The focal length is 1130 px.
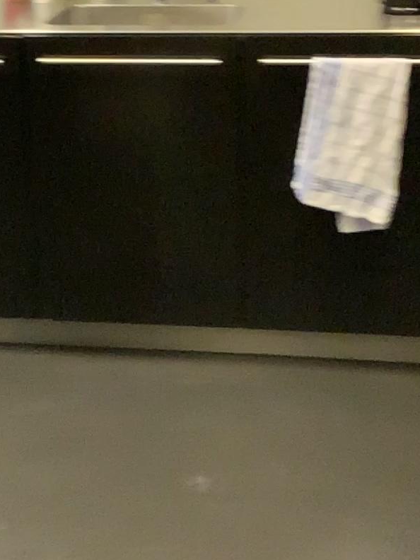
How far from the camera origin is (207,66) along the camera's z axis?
8.89 ft

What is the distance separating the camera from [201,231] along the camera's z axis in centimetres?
291

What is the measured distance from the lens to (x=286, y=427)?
9.00ft

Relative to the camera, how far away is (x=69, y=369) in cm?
302

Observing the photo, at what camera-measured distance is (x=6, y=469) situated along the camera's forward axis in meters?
2.56

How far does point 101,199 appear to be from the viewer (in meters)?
2.90

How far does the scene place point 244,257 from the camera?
2926 mm

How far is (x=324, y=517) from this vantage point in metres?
2.41

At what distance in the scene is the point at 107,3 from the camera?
3.15 meters
